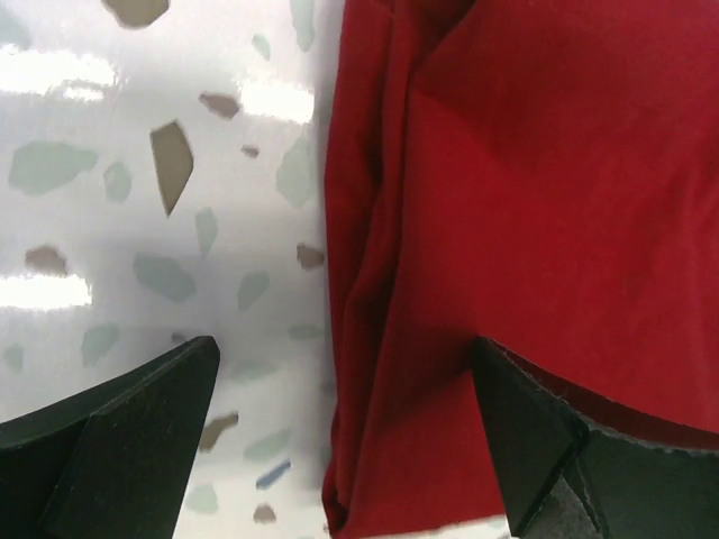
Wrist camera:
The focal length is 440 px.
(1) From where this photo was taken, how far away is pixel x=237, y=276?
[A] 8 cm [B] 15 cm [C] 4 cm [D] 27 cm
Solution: [B] 15 cm
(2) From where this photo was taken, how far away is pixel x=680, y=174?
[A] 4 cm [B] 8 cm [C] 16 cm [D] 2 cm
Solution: [C] 16 cm
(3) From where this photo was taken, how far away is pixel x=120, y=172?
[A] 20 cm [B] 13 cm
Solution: [B] 13 cm
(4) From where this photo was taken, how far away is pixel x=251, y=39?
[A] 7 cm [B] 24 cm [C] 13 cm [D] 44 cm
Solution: [C] 13 cm
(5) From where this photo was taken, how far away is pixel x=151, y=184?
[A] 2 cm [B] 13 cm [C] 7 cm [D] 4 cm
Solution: [B] 13 cm
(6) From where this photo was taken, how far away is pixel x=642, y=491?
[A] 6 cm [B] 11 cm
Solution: [A] 6 cm
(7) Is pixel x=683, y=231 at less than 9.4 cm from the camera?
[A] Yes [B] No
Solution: [B] No
